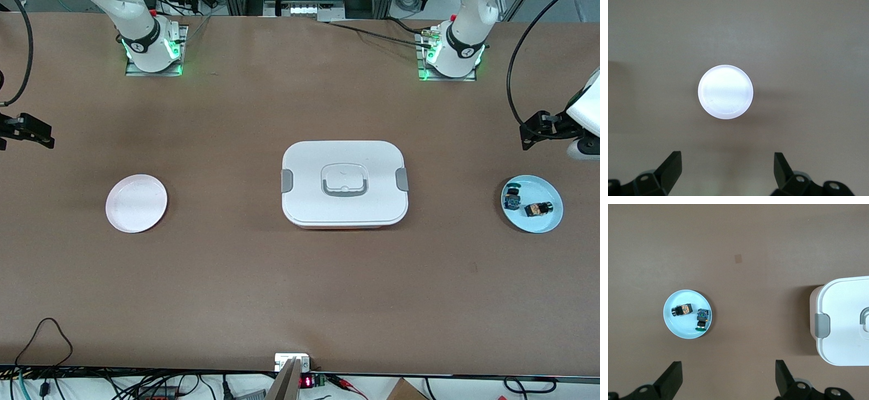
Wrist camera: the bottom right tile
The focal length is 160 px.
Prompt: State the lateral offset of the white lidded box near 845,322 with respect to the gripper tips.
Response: Something like 283 mm right.

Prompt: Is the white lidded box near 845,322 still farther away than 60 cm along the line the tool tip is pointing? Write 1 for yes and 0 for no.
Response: 0

